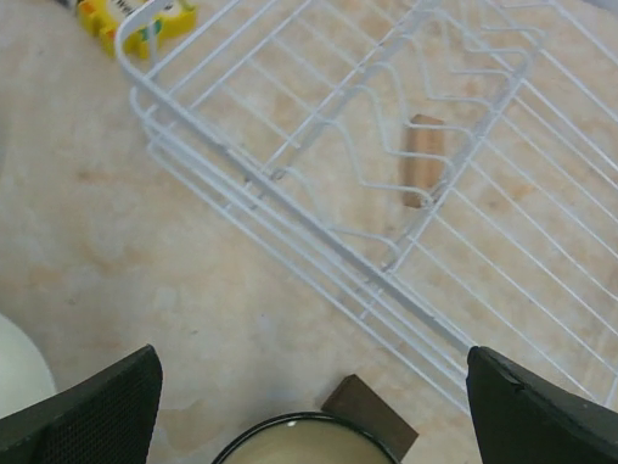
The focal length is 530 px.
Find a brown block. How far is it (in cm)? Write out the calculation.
Pixel: (353, 402)
Edge pixels: (334, 389), (412, 441)
Size in the image = √((412 − 334)² + (441 − 389)²) = 94 px
Physical size ≈ 6.2 cm
Distance = focal length × physical size / size in the image = 530 × 6.2 / 94 = 35.0 cm
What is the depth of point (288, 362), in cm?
34.3
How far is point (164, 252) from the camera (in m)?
0.336
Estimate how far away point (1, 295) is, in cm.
29.9
